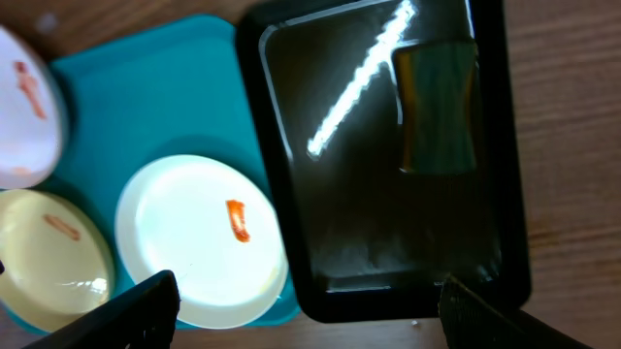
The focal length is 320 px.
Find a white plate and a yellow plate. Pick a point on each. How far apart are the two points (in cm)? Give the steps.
White plate: pixel (173, 234), depth ≈ 33.7 cm
Yellow plate: pixel (56, 277), depth ≈ 39.1 cm
Offset in the image plane ≈ 18.3 cm
Depth offset = 39.1 - 33.7 = 5.4 cm
Straight-line distance = √(offset in the image plane² + depth offset²) = √(18.3² + 5.4²) = 19.1 cm
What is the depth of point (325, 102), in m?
0.275
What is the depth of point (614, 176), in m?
0.243
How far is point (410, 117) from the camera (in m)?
0.245
